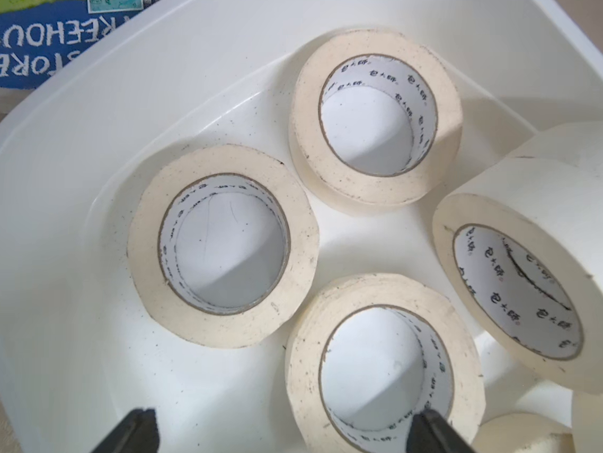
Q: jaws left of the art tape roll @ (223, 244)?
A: No
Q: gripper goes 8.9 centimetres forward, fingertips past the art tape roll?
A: No
